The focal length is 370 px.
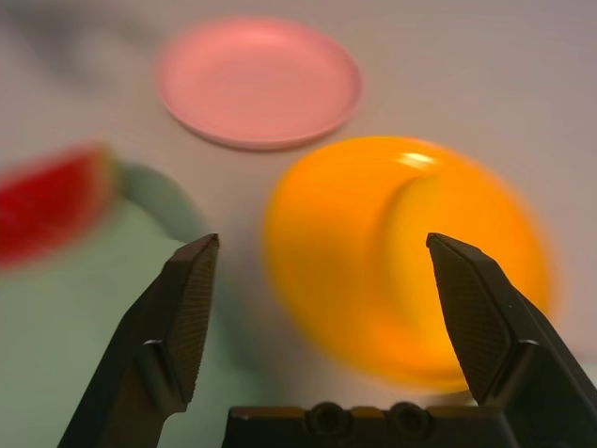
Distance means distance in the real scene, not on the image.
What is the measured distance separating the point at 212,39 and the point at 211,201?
209 millimetres

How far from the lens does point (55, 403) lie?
7.92 inches

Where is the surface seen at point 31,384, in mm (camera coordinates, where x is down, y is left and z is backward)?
(91, 152, -205)

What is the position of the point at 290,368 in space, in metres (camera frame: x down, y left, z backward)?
(0.086, 0.005, -0.219)

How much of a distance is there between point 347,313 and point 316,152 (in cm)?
12.9

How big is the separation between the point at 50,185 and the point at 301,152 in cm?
18.8

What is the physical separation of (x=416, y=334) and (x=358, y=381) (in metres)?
0.046

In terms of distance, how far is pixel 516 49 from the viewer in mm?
403

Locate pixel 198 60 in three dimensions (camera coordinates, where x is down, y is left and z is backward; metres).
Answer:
(-0.167, 0.102, -0.374)

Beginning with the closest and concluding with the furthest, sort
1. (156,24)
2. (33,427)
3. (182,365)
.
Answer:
(182,365)
(33,427)
(156,24)

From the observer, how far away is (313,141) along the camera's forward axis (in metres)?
0.323

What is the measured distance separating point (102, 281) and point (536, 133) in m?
0.375

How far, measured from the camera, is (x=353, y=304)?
0.776ft

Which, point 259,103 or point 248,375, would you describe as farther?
point 259,103

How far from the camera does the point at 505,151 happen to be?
0.320 meters

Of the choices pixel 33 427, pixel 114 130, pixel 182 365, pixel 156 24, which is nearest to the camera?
pixel 182 365

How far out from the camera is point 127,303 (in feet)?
0.769

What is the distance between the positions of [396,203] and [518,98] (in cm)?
19.5

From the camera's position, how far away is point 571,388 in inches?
2.68

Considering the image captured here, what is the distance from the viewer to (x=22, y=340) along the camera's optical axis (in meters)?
0.218

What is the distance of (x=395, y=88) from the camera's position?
1.195 ft

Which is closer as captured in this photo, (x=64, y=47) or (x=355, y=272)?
(x=355, y=272)

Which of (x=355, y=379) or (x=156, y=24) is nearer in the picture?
(x=355, y=379)
